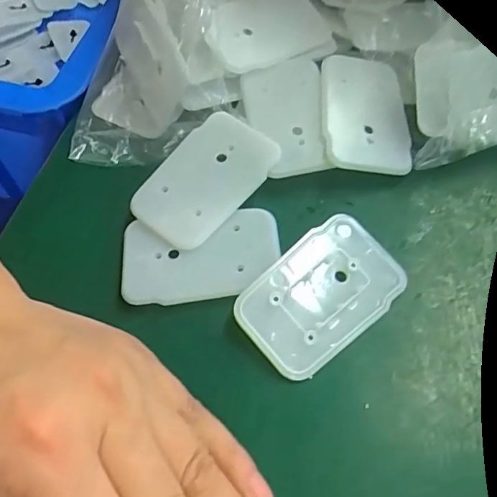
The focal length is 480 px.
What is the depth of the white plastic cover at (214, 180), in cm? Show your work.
Edges: (254, 129), (157, 234)
Real size ≈ 6.5 cm
Size in pixels = sqrt((254 - 157)^2 + (234 - 129)^2) = 143 px
Depth = focal length * real size / size in pixels = 480 * 6.5 / 143 = 21.8 cm
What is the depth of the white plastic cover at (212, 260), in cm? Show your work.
Edges: (122, 267), (280, 249)
Real size ≈ 7.0 cm
Size in pixels = sqrt((280 - 122)^2 + (267 - 249)^2) = 159 px
Depth = focal length * real size / size in pixels = 480 * 7.0 / 159 = 21.1 cm
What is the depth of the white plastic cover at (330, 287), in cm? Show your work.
Edges: (260, 351), (379, 243)
Real size ≈ 6.5 cm
Size in pixels = sqrt((379 - 260)^2 + (351 - 243)^2) = 161 px
Depth = focal length * real size / size in pixels = 480 * 6.5 / 161 = 19.4 cm
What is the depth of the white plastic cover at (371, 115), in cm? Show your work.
Edges: (366, 59), (366, 171)
Real size ≈ 5.4 cm
Size in pixels = 171 - 59 = 112 px
Depth = focal length * real size / size in pixels = 480 * 5.4 / 112 = 23.1 cm
